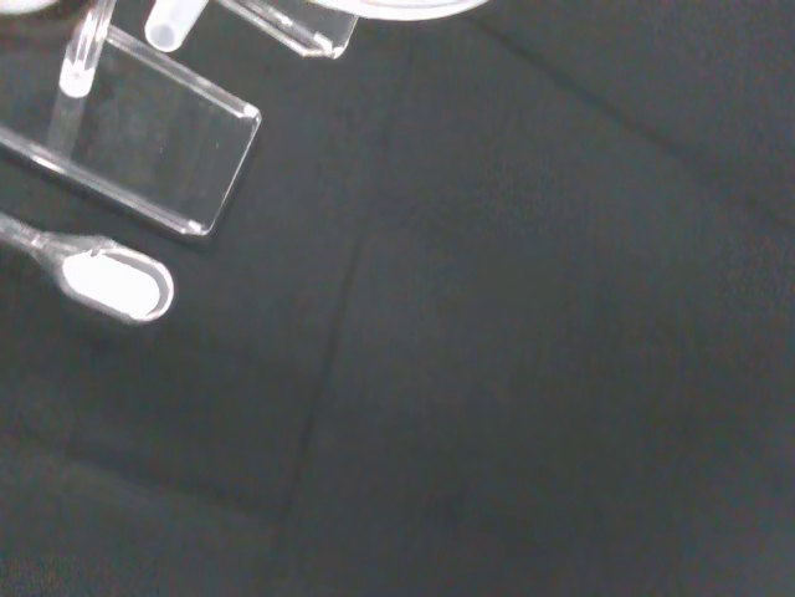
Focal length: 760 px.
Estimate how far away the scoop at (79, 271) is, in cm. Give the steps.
Actual span ≈ 3.5 cm
Opposite edges: (69, 296), (95, 237)
Span in the image = √((95 − 69)² + (296 − 237)²) = 64 px
Depth = focal length × actual span ÷ span in the image = 760 × 3.5 ÷ 64 = 41.6 cm
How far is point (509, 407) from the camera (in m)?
0.53
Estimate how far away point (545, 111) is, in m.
0.63
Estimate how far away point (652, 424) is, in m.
0.59
